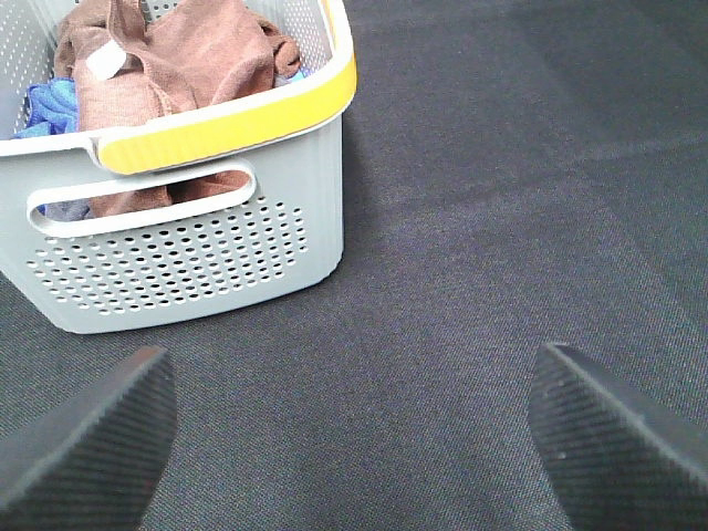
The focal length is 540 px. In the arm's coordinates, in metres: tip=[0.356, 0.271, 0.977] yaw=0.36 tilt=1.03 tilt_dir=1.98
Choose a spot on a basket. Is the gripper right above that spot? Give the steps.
Basket: at (259, 242)
Spot straight below the gripper: below the picture
Gap right in the picture ≈ -0.072 m
Gap up in the picture ≈ 0.177 m
Picture right, in the arm's axes = (cos(yaw), sin(yaw)) = (cos(0.36), sin(0.36)) = (0.936, 0.352)
Picture up, in the arm's axes = (-sin(yaw), cos(yaw)) = (-0.352, 0.936)
Move = gap right × picture right + gap up × picture up = -0.072 × (0.936, 0.352) + 0.177 × (-0.352, 0.936) = (-0.130, 0.140) m
Target = tip + move = (0.356, 0.271) + (-0.130, 0.140) = (0.226, 0.411) m
Distance to move = √((-0.130)² + 0.140²) = 0.191 m
Lined up (within 0.02 m)? 0.191 ≥ 0.02, so no
